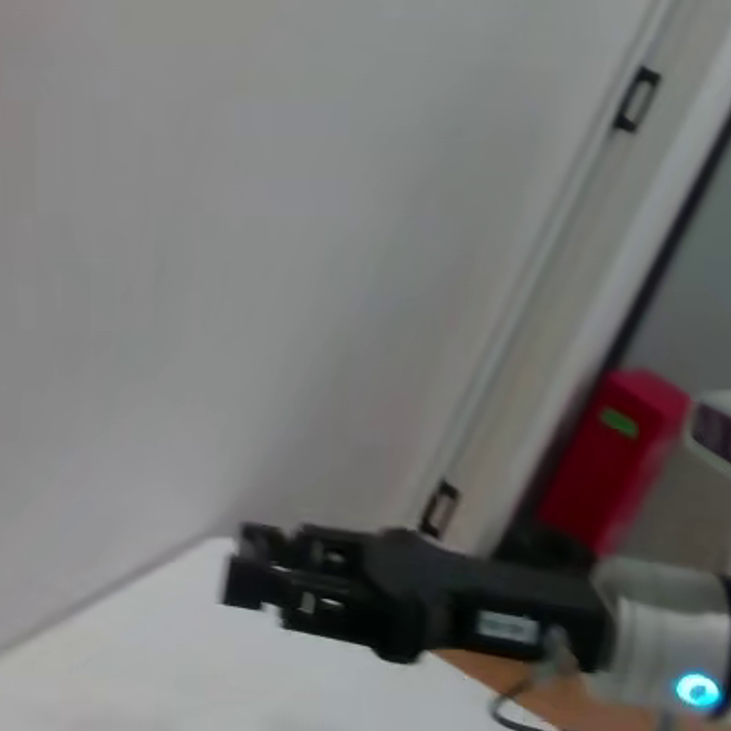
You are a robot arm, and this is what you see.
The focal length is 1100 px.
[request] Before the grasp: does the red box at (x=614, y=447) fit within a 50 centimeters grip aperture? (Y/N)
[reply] Y
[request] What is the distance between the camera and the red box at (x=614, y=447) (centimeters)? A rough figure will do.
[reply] around 259 centimeters
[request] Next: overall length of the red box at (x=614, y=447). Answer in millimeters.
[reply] around 449 millimeters
